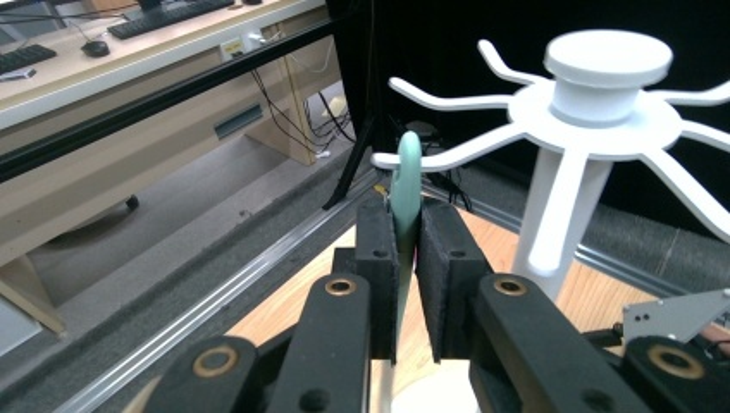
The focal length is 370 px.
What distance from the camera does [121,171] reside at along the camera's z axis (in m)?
1.227

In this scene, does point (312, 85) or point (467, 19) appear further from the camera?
point (312, 85)

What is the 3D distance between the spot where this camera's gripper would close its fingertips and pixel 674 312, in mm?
345

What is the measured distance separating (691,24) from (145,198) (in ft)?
6.783

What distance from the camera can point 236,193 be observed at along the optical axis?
5.690 ft

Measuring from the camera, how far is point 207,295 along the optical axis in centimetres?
133.7

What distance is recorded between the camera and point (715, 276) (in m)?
1.218

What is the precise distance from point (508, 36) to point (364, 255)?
1301 millimetres

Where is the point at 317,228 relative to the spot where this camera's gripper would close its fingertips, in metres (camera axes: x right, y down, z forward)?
(-0.200, 0.085, 1.433)

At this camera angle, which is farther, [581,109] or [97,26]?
[97,26]

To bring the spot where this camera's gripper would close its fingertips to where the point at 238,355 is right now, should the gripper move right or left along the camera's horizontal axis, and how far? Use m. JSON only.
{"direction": "left", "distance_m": 0.030}

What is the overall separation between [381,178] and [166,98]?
101.6cm

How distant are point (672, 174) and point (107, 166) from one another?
142.6 centimetres

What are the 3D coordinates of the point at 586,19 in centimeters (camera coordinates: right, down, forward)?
(60.3, -50.4, 100.0)

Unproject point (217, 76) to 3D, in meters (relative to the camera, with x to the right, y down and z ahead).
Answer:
(-0.391, -0.347, 0.996)

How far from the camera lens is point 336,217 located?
1.590 meters

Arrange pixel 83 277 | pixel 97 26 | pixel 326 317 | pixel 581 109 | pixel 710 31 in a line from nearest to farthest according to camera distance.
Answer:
pixel 326 317 < pixel 581 109 < pixel 710 31 < pixel 97 26 < pixel 83 277

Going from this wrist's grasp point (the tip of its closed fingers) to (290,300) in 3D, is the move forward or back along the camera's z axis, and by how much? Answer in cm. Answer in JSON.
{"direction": "forward", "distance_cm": 45.4}

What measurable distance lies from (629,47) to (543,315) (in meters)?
0.077

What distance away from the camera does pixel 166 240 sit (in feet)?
5.085

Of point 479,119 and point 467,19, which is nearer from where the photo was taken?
point 467,19

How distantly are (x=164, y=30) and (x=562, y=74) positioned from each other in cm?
146.8

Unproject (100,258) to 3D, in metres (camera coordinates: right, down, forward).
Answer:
(-1.074, 0.218, 1.512)

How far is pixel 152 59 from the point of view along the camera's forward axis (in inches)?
44.29

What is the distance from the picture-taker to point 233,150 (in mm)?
2021

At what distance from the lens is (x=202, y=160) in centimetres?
197.1

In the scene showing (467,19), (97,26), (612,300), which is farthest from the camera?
(97,26)
